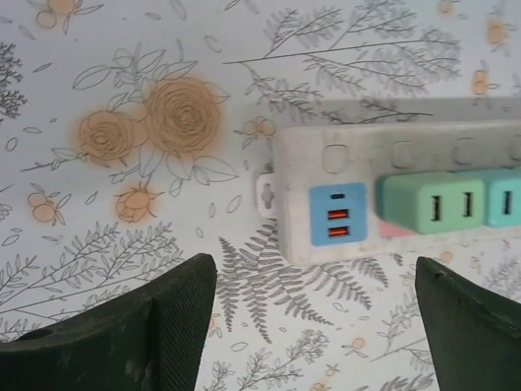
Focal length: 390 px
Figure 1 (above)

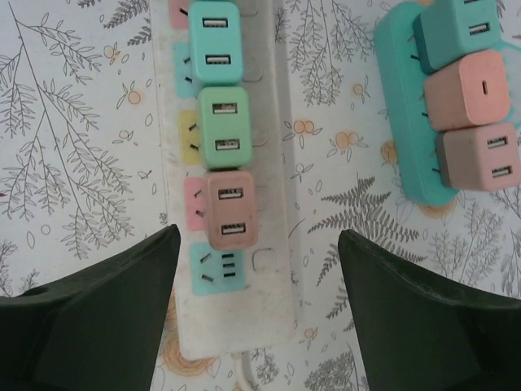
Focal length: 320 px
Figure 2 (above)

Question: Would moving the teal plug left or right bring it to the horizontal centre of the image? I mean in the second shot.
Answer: left

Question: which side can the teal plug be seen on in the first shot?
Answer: right

